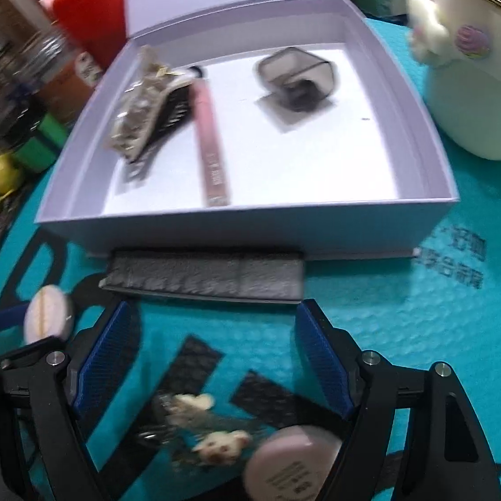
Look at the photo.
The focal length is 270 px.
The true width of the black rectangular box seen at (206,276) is 1.0 inches.
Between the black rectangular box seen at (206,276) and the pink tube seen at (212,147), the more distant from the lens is the pink tube.
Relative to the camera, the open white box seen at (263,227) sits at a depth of 4.5 inches.
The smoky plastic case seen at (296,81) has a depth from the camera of 6.1 inches.
